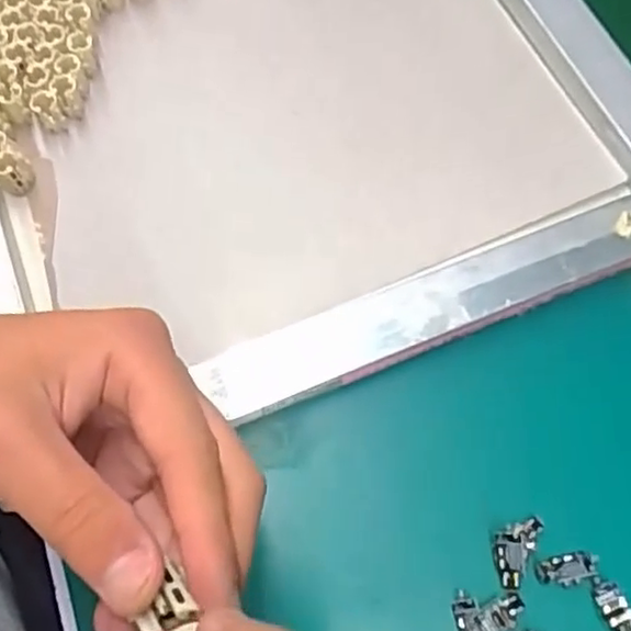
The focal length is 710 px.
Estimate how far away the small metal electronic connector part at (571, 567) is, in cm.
30.2
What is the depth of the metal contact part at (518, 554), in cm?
30.4
